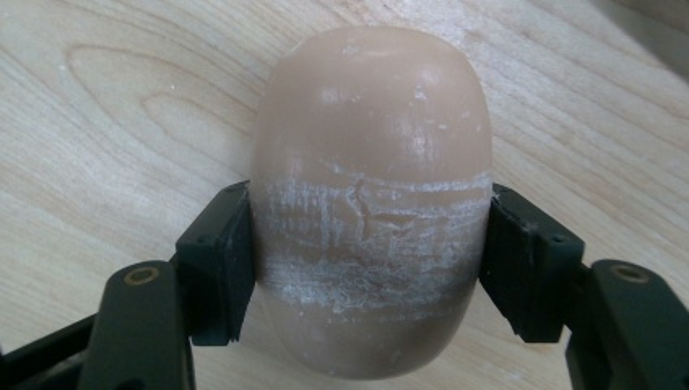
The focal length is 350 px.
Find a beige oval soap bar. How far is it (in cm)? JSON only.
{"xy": [369, 190], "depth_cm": 7.0}
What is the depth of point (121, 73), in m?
0.10
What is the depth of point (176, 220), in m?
0.11
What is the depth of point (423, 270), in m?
0.08
